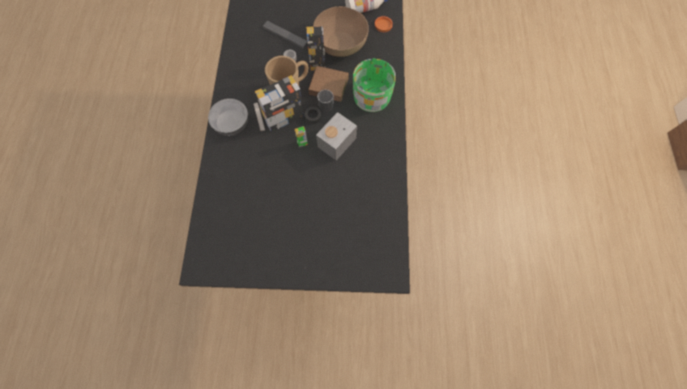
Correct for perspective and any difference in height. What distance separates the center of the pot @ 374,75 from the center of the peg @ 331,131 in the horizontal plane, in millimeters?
208

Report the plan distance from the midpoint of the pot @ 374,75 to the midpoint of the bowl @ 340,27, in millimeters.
225

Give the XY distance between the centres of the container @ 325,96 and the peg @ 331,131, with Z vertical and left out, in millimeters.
134

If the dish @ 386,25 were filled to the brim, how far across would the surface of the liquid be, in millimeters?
52

